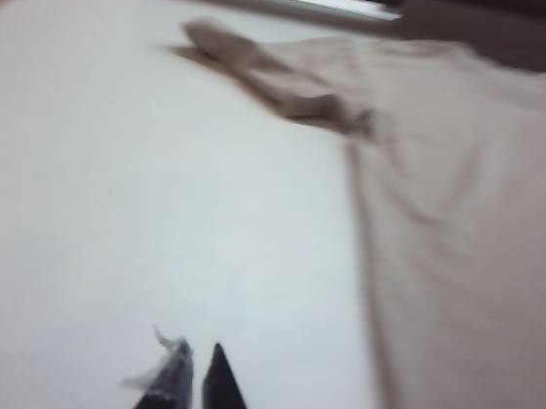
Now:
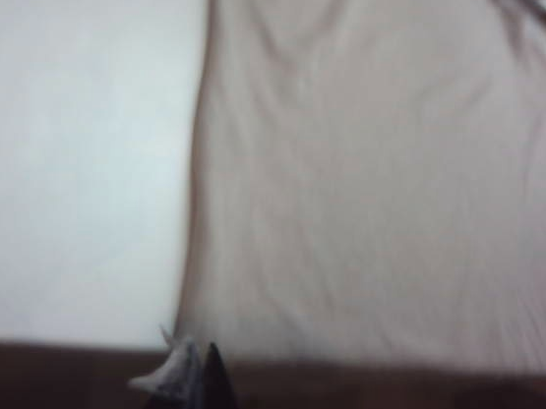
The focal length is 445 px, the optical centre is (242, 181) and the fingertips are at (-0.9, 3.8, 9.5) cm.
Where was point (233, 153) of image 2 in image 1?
[407, 312]
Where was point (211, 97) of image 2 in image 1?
[377, 270]
